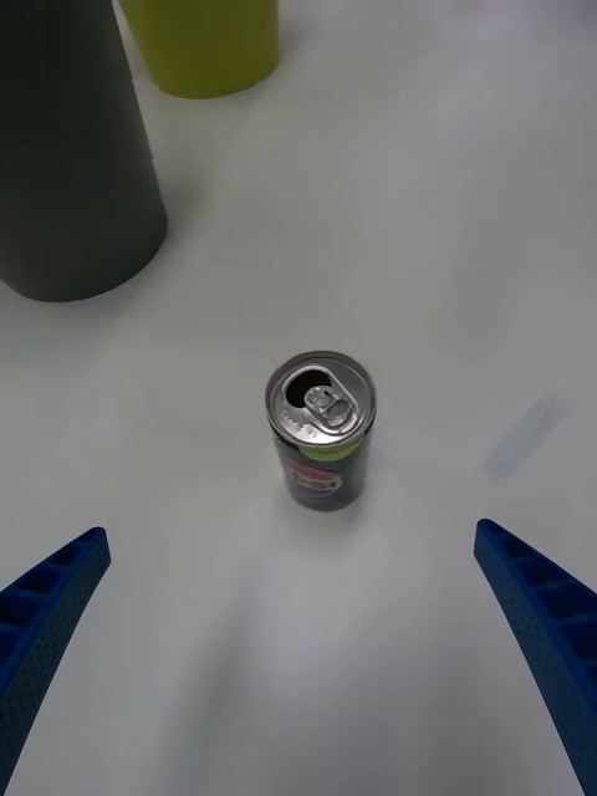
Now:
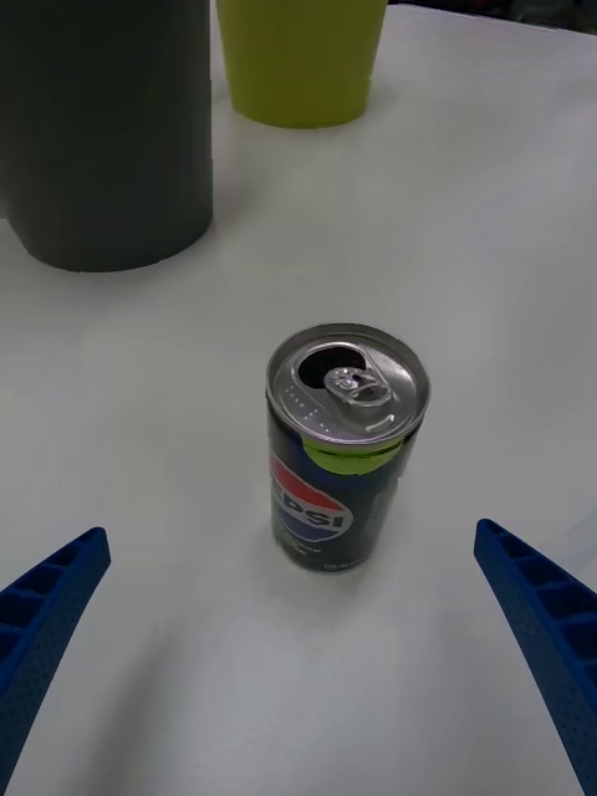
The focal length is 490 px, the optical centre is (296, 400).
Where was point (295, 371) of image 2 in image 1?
[284, 397]
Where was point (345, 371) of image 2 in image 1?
[317, 389]
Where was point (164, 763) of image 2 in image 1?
[252, 656]
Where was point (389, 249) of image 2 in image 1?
[330, 219]
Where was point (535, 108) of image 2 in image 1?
[443, 23]
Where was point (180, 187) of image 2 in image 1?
[137, 208]
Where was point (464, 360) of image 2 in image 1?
[408, 316]
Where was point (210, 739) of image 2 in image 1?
[278, 636]
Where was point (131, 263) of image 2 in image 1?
[110, 283]
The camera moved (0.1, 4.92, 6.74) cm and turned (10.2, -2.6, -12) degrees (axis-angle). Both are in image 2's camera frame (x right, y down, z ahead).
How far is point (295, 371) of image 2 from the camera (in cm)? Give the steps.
Match in image 1: (284, 397)
Lens distortion: small
With the camera's turn undone = (284, 397) rotated by (-10.2, 2.6, 12) degrees = (298, 484)
Parallax in y = 484 - 371 = 113 px
Pixels from centre = 484 - 400 = 84 px
Depth = (focal length · move down - pixels from centre · move ahead) / parallax = (490 · 4.92 - 84 · 6.74) / 113 = (2410.8 - 566.16) / 113 = 1844.64 / 113 = 16.3 cm
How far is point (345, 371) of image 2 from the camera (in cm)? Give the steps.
Match in image 1: (317, 389)
Lens distortion: small
With the camera's turn undone = (317, 389) rotated by (-10.2, 2.6, 12) degrees = (332, 483)
Parallax in y = 483 - 371 = 112 px
Pixels from centre = 483 - 400 = 83 px
Depth = (focal length · move down - pixels from centre · move ahead) / parallax = (490 · 4.92 - 83 · 6.74) / 112 = (2410.8 - 559.42) / 112 = 1851.38 / 112 = 16.5 cm
